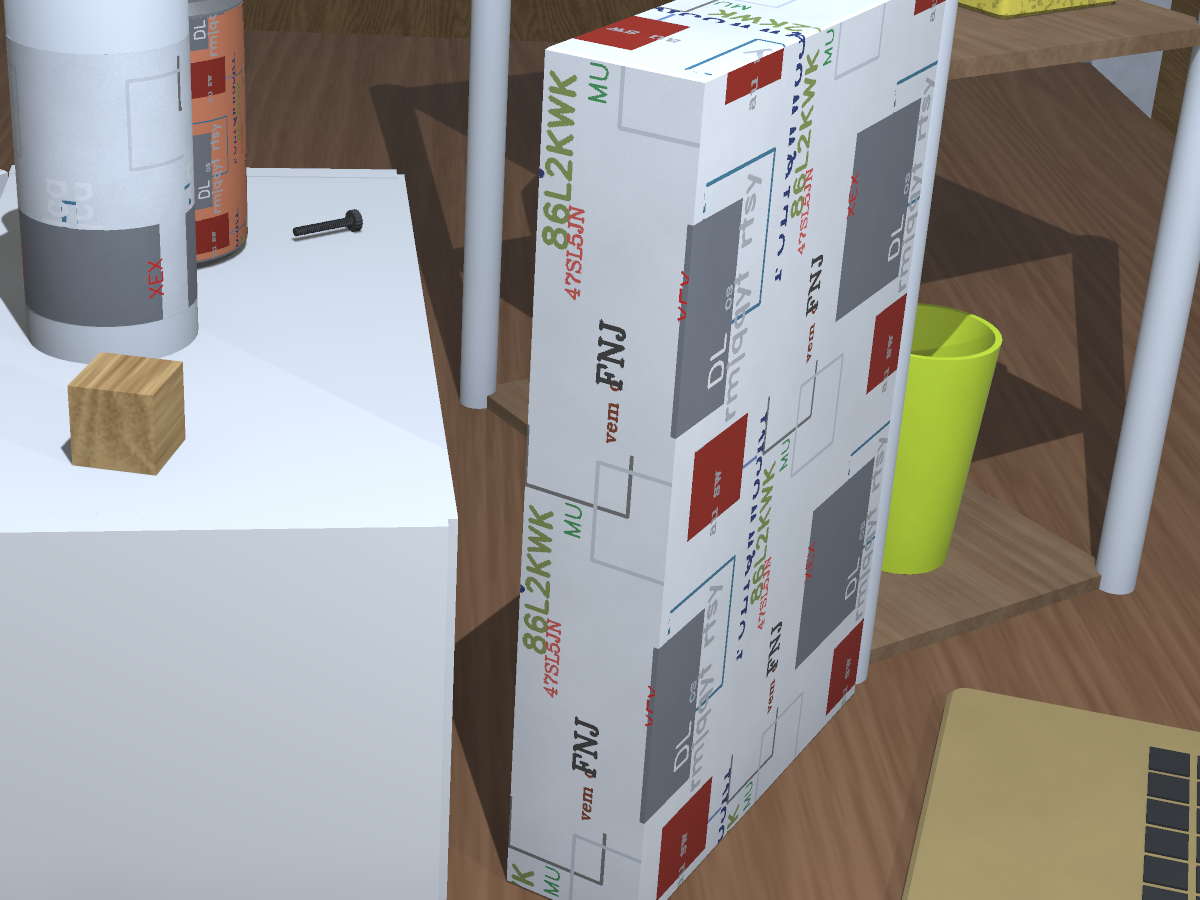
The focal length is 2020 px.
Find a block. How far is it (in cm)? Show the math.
Location: (126, 413)
Edge pixels: (69, 406), (184, 420)
Size in pixels = √((184 - 69)² + (420 - 406)²) = 116 px
Physical size ≈ 3.9 cm
Depth = focal length · physical size / size in pixels = 2020 · 3.9 / 116 = 67.9 cm
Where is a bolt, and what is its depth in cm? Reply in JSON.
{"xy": [349, 221], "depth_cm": 87.9}
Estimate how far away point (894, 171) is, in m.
0.740
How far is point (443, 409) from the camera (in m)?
1.108
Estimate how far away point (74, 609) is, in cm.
63.7
